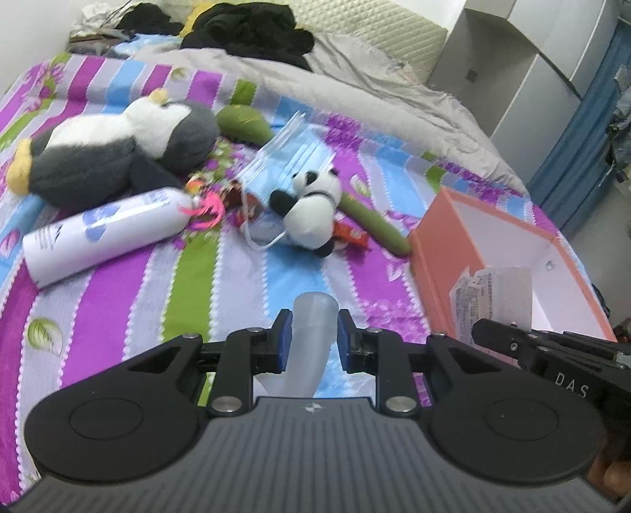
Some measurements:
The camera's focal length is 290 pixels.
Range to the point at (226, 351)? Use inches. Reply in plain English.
It's about 3.4 in away.

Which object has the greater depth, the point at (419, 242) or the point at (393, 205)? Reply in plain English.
Farther: the point at (393, 205)

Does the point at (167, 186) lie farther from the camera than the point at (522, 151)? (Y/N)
N.

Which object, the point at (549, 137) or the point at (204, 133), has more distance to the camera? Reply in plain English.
That would be the point at (549, 137).

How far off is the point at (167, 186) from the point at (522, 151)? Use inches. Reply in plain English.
Close to 93.9 in.

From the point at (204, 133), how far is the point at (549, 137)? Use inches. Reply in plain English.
Roughly 98.7 in in a straight line.

